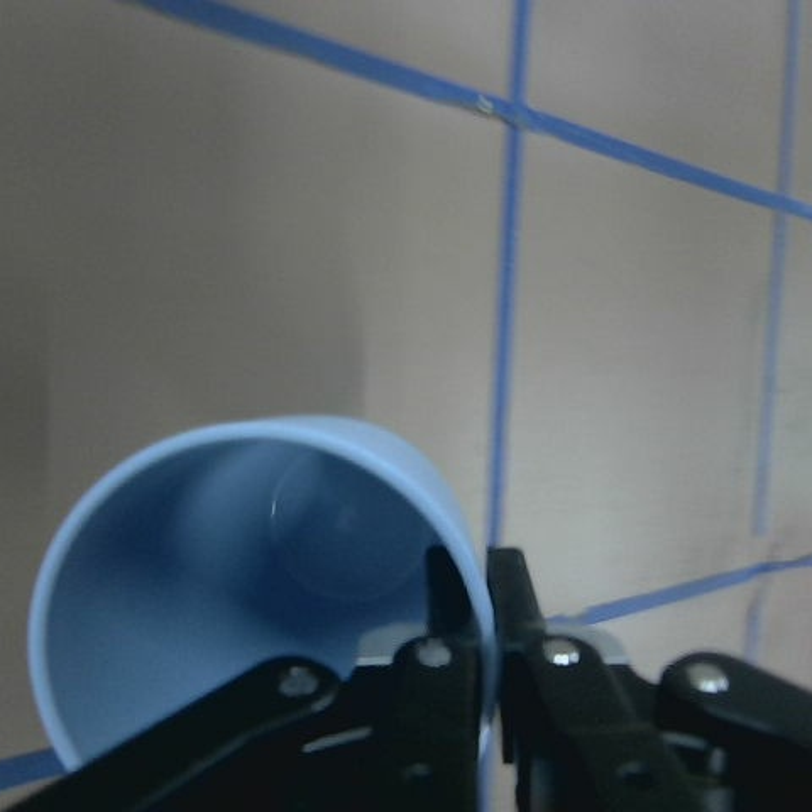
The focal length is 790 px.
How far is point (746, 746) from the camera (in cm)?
10.0
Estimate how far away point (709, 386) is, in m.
0.462
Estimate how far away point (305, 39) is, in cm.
27.5
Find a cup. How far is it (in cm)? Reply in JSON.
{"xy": [239, 545], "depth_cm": 21.5}
